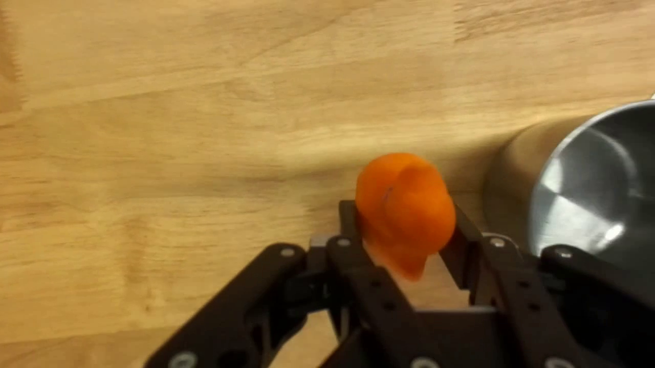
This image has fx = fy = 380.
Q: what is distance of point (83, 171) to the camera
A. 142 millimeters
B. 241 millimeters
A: B. 241 millimeters
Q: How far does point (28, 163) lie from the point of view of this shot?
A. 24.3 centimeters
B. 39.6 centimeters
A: A. 24.3 centimeters
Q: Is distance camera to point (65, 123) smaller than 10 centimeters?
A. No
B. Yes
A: A. No
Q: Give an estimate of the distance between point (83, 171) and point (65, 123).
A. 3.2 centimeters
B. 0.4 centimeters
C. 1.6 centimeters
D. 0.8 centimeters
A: A. 3.2 centimeters
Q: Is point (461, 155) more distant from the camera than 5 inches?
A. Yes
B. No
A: A. Yes
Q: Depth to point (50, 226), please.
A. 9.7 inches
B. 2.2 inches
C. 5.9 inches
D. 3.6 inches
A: A. 9.7 inches
